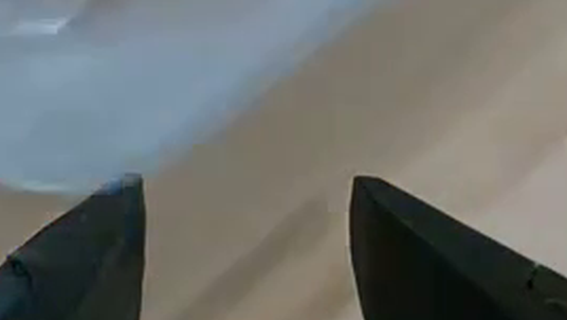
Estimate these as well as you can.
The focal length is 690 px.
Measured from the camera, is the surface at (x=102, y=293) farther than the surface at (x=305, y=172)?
no

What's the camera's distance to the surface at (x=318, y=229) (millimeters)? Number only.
145

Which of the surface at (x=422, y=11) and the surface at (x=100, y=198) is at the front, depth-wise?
surface at (x=100, y=198)

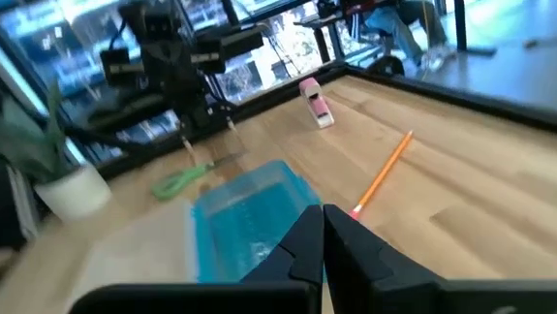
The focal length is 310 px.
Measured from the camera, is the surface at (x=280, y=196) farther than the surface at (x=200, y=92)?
no

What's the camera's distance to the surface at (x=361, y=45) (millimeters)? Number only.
3337

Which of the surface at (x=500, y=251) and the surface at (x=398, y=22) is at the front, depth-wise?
surface at (x=500, y=251)

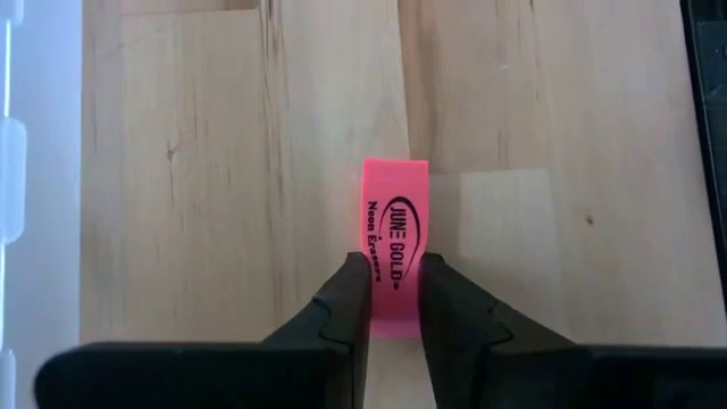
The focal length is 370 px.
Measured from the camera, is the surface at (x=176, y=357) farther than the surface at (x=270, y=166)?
no

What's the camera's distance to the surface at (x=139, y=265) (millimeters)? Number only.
102

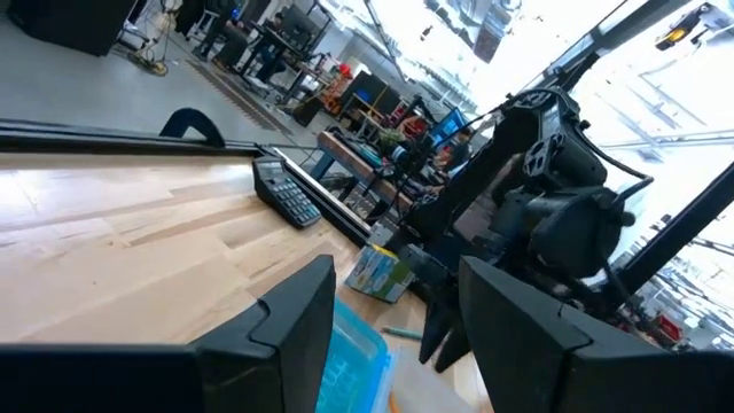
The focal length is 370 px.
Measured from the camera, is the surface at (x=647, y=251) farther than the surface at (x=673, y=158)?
no

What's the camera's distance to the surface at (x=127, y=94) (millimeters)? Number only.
2915

